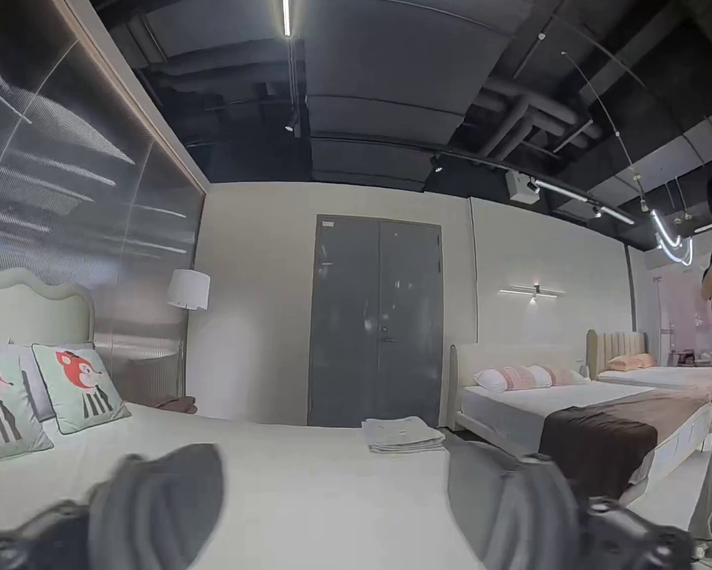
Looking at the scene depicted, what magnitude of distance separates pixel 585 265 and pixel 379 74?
3.914 metres

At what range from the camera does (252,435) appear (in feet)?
3.328

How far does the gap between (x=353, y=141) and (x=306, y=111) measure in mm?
550

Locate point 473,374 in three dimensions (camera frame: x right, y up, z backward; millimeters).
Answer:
(1232, -899, -2677)

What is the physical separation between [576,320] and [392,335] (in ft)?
9.134

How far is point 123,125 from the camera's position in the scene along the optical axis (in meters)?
1.418

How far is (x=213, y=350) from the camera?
2.678m

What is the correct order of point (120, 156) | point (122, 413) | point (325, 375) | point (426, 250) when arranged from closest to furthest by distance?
point (122, 413), point (120, 156), point (325, 375), point (426, 250)

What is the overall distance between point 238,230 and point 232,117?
5.600ft

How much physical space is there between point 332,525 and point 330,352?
94.24 inches

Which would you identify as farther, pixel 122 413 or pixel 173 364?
pixel 173 364

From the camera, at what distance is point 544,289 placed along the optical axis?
3254 millimetres

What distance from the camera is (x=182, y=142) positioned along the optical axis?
3.200 metres

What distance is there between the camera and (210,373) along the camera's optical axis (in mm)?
2619

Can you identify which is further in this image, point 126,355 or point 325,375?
point 325,375

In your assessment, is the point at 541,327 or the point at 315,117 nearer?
the point at 315,117

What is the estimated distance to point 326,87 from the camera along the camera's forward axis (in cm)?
186.1

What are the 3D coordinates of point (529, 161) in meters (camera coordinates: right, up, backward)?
(2.703, 1.999, -3.670)

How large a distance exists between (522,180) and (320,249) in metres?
2.957

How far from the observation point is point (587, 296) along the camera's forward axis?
3.334m

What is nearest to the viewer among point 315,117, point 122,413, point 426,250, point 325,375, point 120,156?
point 122,413

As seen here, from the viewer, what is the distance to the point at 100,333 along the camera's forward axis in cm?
134.3

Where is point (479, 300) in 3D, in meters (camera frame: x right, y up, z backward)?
(1.452, -0.153, -3.120)
